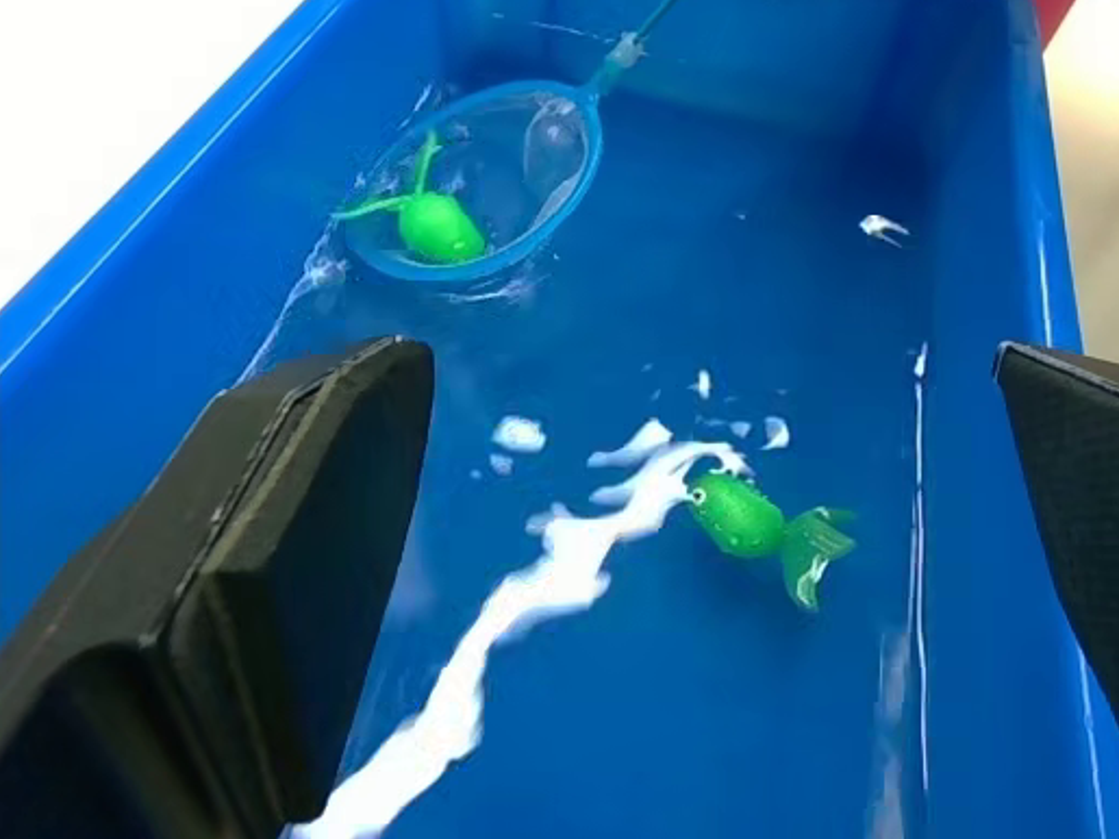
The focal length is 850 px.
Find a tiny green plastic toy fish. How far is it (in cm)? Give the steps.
Position in the image: (739, 516)
Opposite edges: (696, 482), (831, 562)
Apparent size = sqrt((831 - 696)**2 + (562 - 482)**2) = 157 px
Actual size ~ 3.4 cm
Depth = focal length * actual size / apparent size = 850 * 3.4 / 157 = 18.4 cm
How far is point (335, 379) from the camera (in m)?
0.075
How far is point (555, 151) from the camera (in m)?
0.246
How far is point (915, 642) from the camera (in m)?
0.176
